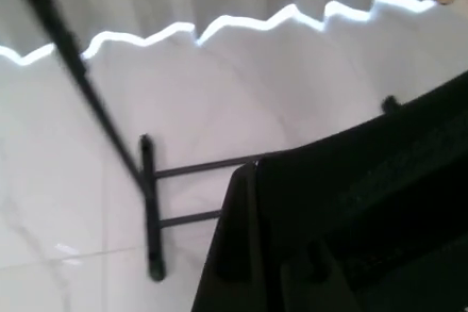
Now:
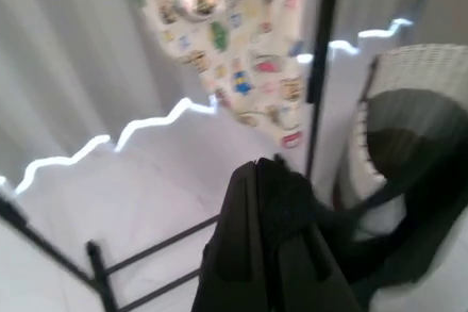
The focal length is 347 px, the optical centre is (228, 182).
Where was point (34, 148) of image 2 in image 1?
[108, 18]
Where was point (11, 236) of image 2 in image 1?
[61, 106]
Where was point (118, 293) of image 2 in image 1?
[164, 202]
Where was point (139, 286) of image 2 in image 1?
[190, 202]
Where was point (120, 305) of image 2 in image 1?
[164, 216]
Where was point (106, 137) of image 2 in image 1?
[190, 26]
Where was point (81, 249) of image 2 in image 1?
[136, 141]
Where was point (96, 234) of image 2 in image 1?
[152, 130]
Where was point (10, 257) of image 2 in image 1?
[56, 128]
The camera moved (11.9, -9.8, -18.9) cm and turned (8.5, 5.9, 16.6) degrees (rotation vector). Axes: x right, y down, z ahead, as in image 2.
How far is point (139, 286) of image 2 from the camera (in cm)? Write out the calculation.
In image 1: (190, 202)
Lens distortion: small
With the camera's turn undone = (190, 202) rotated by (-8.5, -5.9, -16.6) degrees = (168, 270)
Parallax in x = 168 − 139 = 29 px
Pixels from centre = 168 − 228 = -60 px
Depth = (focal length × move right − pixels from centre × move ahead) ÷ parallax = (347 × 11.9 − (-60) × (-18.9)) ÷ 29 = (4129.3 − 1134) ÷ 29 = 2995.3 ÷ 29 = 103.3 cm
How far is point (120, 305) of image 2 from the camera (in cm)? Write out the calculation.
In image 1: (164, 216)
Lens distortion: small
With the camera's turn undone = (164, 216) rotated by (-8.5, -5.9, -16.6) degrees = (145, 293)
Parallax in x = 145 − 120 = 25 px
Pixels from centre = 145 − 228 = -83 px
Depth = (focal length × move right − pixels from centre × move ahead) ÷ parallax = (347 × 11.9 − (-83) × (-18.9)) ÷ 25 = (4129.3 − 1568.7) ÷ 25 = 2560.6 ÷ 25 = 102.4 cm
